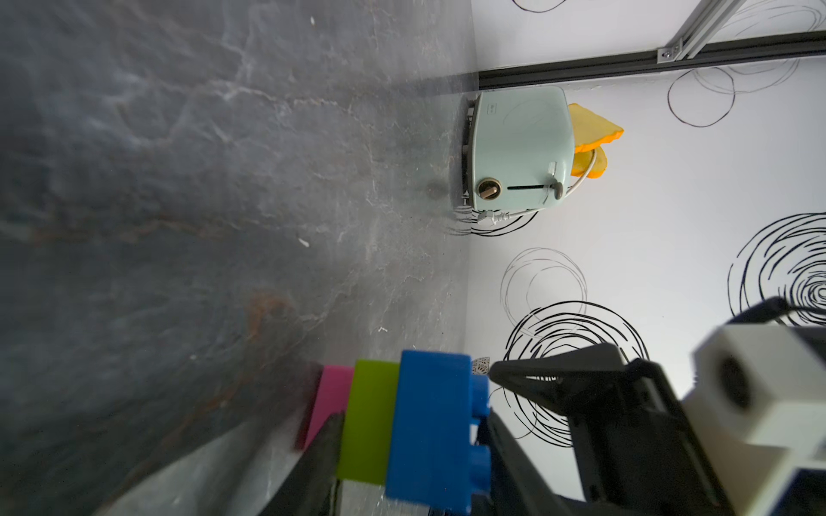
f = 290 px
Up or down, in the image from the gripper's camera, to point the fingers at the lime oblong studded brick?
up

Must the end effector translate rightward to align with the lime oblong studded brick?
No.

